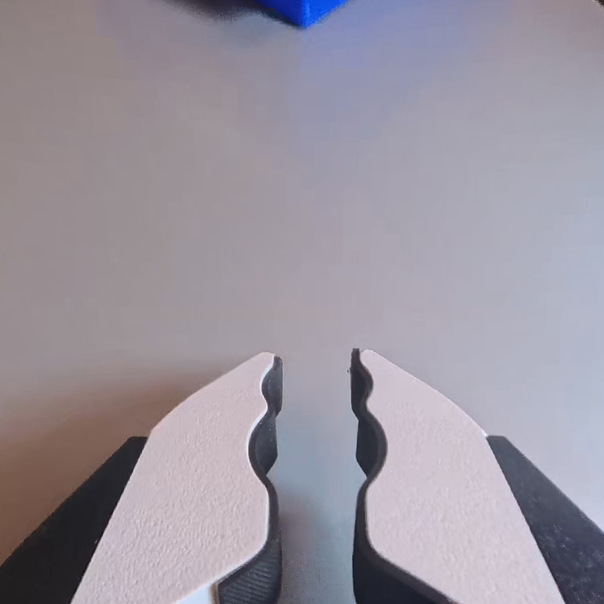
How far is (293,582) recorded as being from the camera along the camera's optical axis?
0.136 meters

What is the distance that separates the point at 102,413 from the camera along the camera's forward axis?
0.171 metres

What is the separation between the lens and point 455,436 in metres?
0.090

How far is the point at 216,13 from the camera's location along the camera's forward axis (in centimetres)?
31.5

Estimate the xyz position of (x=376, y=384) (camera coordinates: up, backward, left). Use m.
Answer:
(-0.021, -0.109, -0.018)

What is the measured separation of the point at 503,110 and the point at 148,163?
185 millimetres

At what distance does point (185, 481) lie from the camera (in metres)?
0.080

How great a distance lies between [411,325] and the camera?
19.2 centimetres

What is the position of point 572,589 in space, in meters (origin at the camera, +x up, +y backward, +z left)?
(-0.041, -0.058, -0.038)

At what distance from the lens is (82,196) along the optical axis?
0.232m

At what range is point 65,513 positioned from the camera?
0.074 metres

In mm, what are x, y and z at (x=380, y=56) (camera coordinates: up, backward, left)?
(131, -293, -46)

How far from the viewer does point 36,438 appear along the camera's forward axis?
16.6cm
